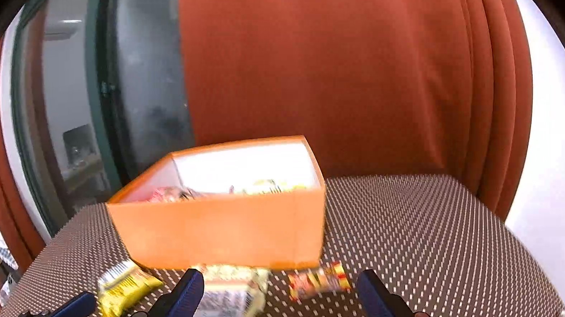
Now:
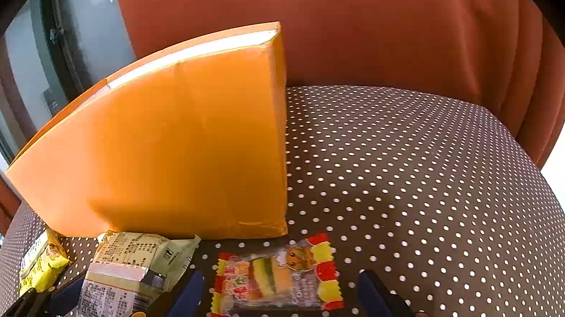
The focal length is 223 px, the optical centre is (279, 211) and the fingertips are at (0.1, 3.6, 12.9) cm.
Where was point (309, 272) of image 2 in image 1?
[334, 275]
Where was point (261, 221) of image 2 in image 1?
[306, 256]
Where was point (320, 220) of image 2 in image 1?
[339, 256]
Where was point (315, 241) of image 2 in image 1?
[335, 264]
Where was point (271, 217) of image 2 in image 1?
[311, 254]
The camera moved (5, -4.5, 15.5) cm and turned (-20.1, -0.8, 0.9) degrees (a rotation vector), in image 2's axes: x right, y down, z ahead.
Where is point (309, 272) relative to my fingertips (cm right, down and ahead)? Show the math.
In image 1: (334, 275)
Lens distortion: too large to triangulate
Depth ≈ 11.3 cm
Right of the camera = (x - centre x) * depth / focal length = (309 - 279) * 11.3 / 223 = 1.5 cm
Down from the camera = (y - centre y) * depth / focal length = (272 - 211) * 11.3 / 223 = 3.1 cm
From the fingertips = (right, down, depth) - fingertips = (1.5, 3.1, 11.3) - (0.1, 3.6, 12.9) = (1.4, -0.5, -1.6) cm
Would closing now pinch that exact spot? yes
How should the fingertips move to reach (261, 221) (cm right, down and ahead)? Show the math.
In image 1: (306, 256)
Lens distortion: small
With the camera's turn undone = (306, 256) rotated by (20.1, 0.8, -0.9) degrees = (309, 176)
Parallax in x = 309 - 261 = 48 px
Pixels from centre = 309 - 279 = 30 px
Depth = (focal length * move right - pixels from centre * move ahead) / parallax = (223 * 5 - 30 * 15.5) / 48 = (1115 - 465) / 48 = 650 / 48 = 13.5 cm
Right of the camera = (x - centre x) * depth / focal length = (261 - 279) * 13.5 / 223 = -1.1 cm
Down from the camera = (y - centre y) * depth / focal length = (221 - 211) * 13.5 / 223 = 0.6 cm
From the fingertips = (right, down, depth) - fingertips = (-1.1, 0.6, 13.5) - (0.1, 3.6, 12.9) = (-1.2, -3.0, 0.6) cm
Would closing now pinch that exact spot? no
